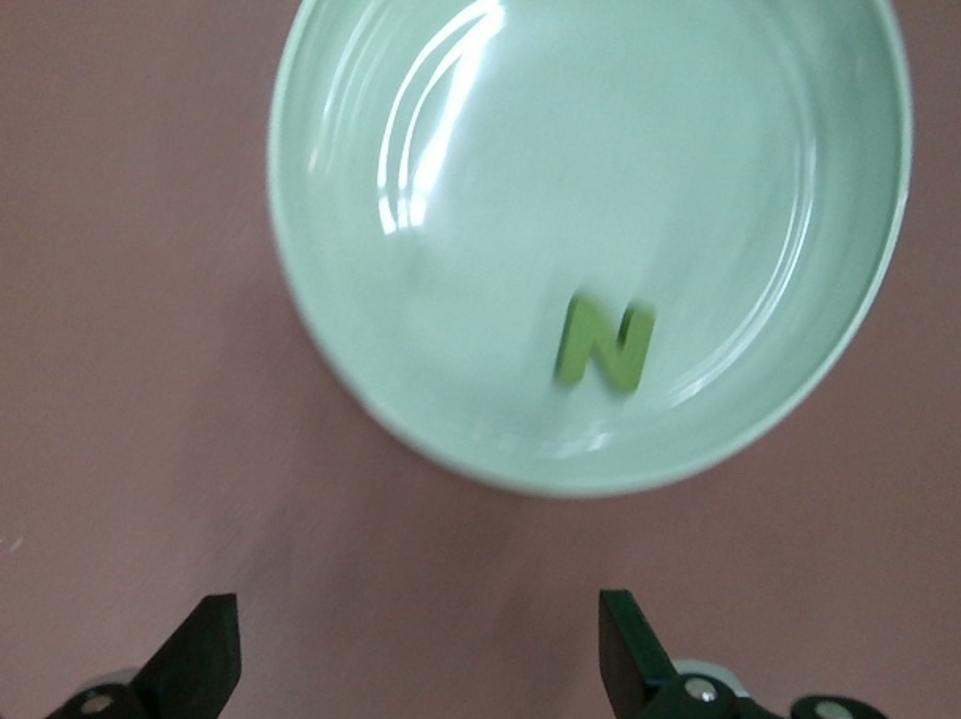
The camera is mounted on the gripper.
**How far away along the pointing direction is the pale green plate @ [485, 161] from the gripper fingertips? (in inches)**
2.1

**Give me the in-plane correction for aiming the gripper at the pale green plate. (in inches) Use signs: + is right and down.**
[0.8, -5.0]

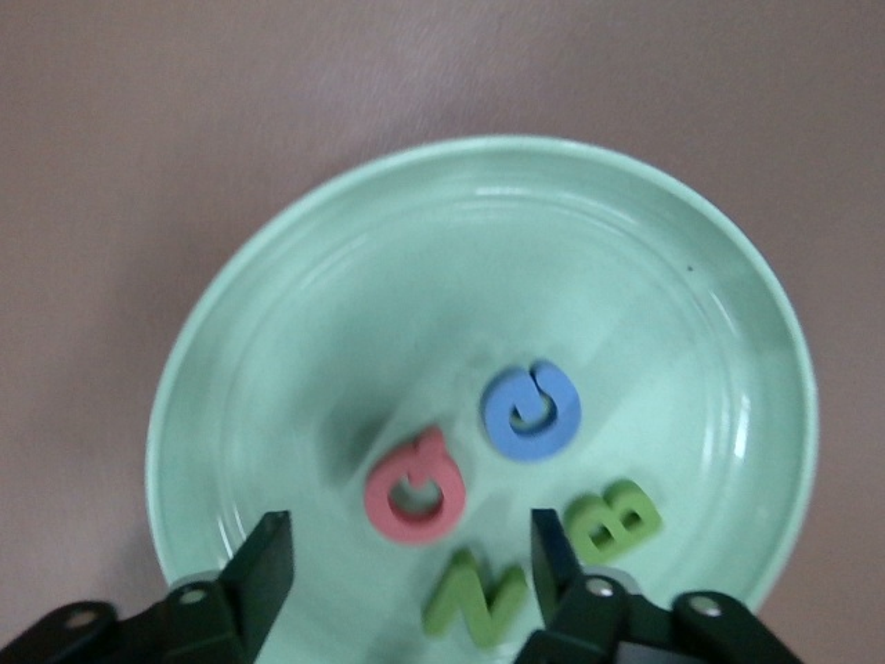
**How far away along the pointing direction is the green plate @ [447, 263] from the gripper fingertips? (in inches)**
0.3

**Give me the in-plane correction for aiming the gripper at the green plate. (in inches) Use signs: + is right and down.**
[0.4, -3.2]

